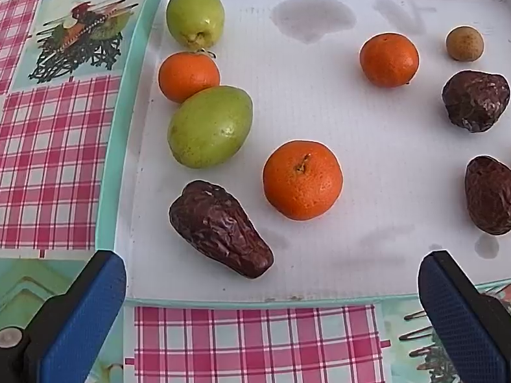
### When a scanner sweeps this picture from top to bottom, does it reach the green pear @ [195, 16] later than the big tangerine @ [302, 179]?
no

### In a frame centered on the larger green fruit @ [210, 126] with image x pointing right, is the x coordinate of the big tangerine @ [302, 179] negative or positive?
positive

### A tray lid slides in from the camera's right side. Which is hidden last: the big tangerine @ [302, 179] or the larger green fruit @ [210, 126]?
the larger green fruit

